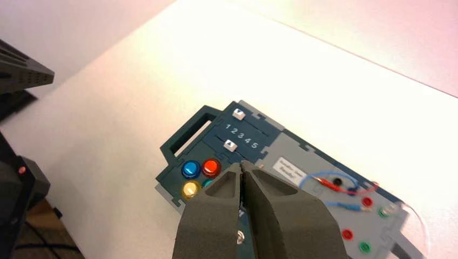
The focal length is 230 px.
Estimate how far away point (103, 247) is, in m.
0.414
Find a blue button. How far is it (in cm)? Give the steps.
Position in the image: (191, 167)
Endpoints: (181, 169), (199, 169)
Apparent size = 199 − 181 = 18 px
Physical size ≈ 2.9 cm
Depth = focal length × physical size / apparent size = 230 × 2.9 / 18 = 37.1 cm
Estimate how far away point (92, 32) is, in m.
0.631
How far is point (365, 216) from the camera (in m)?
0.313
